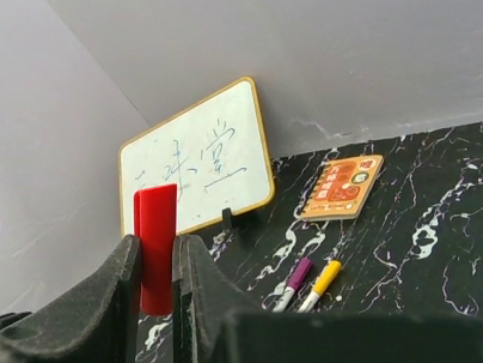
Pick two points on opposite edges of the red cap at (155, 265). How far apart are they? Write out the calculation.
Actual size ≈ 3.8 cm
Opposite edges: (155, 187), (155, 314)
Apparent size = 314 − 187 = 127 px
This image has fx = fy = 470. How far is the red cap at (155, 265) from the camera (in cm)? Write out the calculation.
Distance = focal length × actual size ÷ apparent size = 470 × 3.8 ÷ 127 = 14.1 cm
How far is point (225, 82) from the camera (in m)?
0.763
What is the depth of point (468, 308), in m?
0.367
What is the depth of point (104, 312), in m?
0.083
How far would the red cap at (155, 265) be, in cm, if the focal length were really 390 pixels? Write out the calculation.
Distance = focal length × actual size ÷ apparent size = 390 × 3.8 ÷ 127 = 11.7 cm
